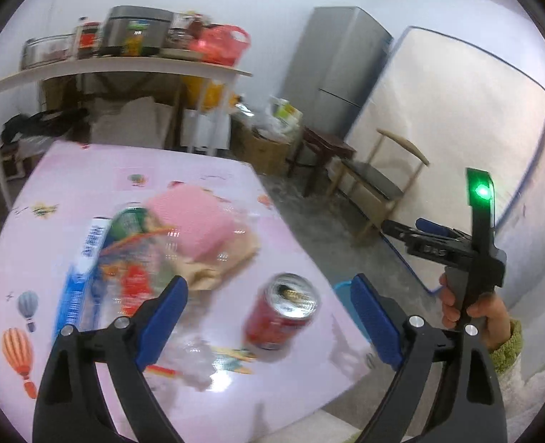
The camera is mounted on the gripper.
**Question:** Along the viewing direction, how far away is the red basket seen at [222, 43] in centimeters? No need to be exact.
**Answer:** Approx. 68 cm.

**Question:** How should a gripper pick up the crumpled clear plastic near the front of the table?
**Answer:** Pinch a raised fold gently and lift slowly, since it is thin and can slip or tear.

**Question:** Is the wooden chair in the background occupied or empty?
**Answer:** Empty

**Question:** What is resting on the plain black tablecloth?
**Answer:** The tablecloth isn't plain black; it is white with a colourful printed pattern, and packets, a cloth and a rounded container rest on it.

